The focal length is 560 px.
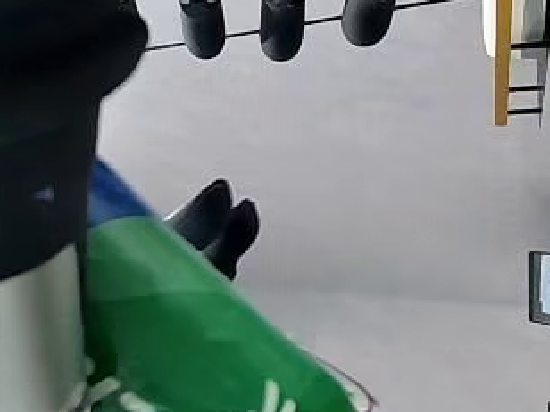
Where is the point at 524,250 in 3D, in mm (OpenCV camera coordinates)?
(507, 90, 1204)

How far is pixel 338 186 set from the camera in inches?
44.44

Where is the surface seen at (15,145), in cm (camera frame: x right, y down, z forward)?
(-2.9, -0.7, 6.1)

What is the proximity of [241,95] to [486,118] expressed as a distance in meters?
0.38

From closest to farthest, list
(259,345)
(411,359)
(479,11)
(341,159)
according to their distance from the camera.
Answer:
(259,345), (479,11), (341,159), (411,359)

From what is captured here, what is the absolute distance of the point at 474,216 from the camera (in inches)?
44.12

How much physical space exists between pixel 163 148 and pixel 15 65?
3.680ft

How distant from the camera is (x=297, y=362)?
0.384 ft

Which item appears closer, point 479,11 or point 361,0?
point 361,0

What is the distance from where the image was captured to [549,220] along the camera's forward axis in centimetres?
107.3

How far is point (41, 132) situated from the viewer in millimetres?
62

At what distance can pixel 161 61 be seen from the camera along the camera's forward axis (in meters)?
0.88

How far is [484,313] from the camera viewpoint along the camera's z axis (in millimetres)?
1574

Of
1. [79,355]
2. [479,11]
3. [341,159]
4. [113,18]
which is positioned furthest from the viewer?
[341,159]

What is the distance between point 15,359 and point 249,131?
0.96 m

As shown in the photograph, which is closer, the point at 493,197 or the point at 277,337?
the point at 277,337

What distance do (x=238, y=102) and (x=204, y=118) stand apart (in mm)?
98

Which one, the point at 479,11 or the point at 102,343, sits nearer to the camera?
the point at 102,343

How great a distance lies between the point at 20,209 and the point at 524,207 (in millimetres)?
1097

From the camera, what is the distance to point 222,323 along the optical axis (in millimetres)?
113

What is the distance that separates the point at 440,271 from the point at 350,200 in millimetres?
382

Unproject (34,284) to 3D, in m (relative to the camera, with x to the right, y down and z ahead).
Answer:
(-0.032, 0.010, 0.073)

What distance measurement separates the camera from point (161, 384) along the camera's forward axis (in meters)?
0.11
